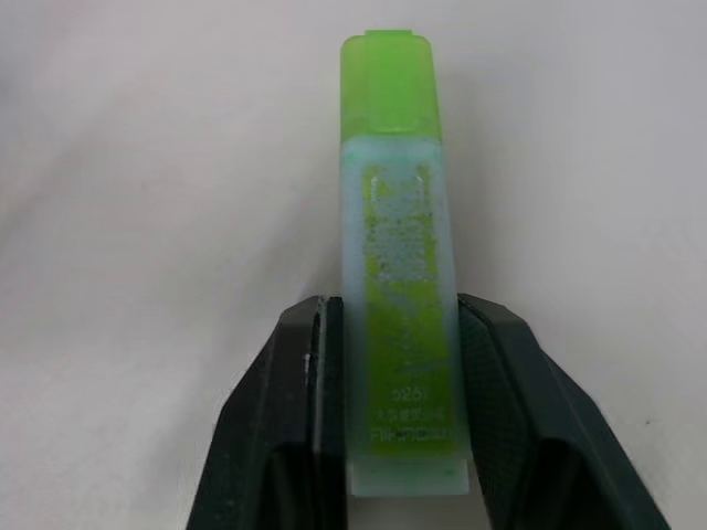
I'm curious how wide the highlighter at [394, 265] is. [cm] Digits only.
2.2
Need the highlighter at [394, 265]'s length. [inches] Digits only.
3.9
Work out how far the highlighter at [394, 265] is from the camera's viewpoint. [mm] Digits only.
85
